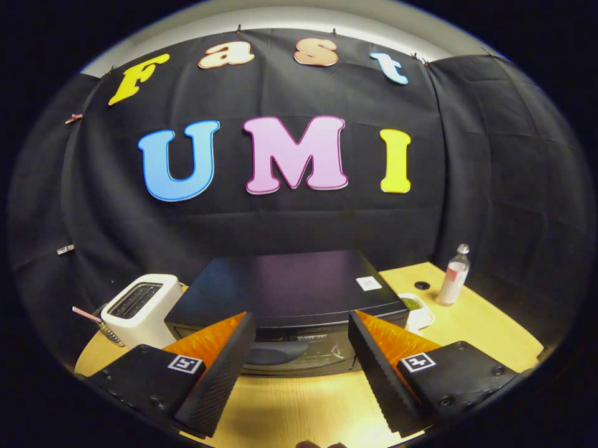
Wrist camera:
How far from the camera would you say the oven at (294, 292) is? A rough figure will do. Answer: 26 centimeters
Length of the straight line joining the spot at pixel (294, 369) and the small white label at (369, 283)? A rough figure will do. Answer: 20 centimeters
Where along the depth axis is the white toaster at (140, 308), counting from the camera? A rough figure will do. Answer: 23 centimeters
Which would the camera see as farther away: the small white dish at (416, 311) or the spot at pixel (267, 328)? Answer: the small white dish at (416, 311)
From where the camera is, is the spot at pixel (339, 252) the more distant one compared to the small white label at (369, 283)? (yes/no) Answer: yes
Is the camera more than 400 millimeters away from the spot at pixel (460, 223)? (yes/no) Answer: yes
